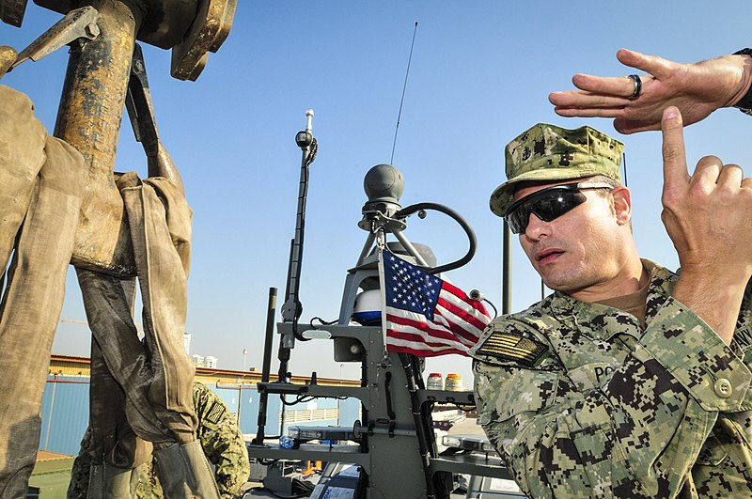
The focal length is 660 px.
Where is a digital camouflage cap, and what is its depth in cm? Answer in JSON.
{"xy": [556, 159], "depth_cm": 103.0}
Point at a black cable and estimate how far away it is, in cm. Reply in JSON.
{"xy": [456, 219], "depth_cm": 238.5}
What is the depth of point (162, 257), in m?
0.97
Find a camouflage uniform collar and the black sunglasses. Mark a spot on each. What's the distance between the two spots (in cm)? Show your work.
Camouflage uniform collar: at (607, 314), depth ≈ 98.7 cm
Black sunglasses: at (548, 204), depth ≈ 100.8 cm
Difference in the image plane ≈ 18.6 cm
Depth difference = 100.8 − 98.7 = 2.1 cm
Distance = √(difference in the image plane² + depth difference²) = √(18.6² + 2.1²) = 18.7 cm
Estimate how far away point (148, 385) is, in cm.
95.6
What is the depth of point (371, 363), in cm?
233.6
